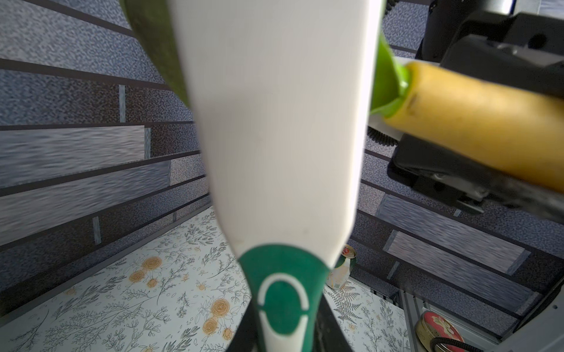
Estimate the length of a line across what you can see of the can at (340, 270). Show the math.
Physical size ~ 12.3 cm
Edges: (332, 288), (353, 248)
Size in pixels = sqrt((353 - 332)**2 + (288 - 248)**2) = 45 px
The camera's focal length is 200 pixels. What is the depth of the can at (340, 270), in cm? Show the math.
Depth = focal length * physical size / size in pixels = 200 * 12.3 / 45 = 54.7 cm
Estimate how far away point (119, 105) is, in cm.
40.5
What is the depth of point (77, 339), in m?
0.33
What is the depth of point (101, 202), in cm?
43.6
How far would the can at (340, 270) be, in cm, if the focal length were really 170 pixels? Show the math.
Depth = focal length * physical size / size in pixels = 170 * 12.3 / 45 = 46.5 cm
